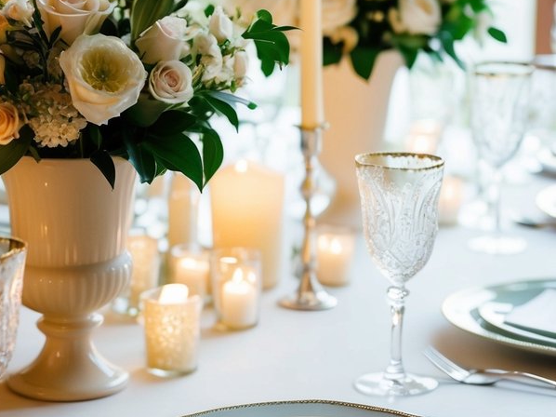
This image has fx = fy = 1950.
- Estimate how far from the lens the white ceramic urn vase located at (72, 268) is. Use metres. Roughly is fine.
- Roughly 1.7 m
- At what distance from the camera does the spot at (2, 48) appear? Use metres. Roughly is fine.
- Roughly 1.6 m
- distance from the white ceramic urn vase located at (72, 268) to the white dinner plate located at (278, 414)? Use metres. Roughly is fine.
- Roughly 0.2 m
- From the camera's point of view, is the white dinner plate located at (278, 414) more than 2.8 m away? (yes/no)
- No
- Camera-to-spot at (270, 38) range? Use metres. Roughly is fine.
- Roughly 1.7 m
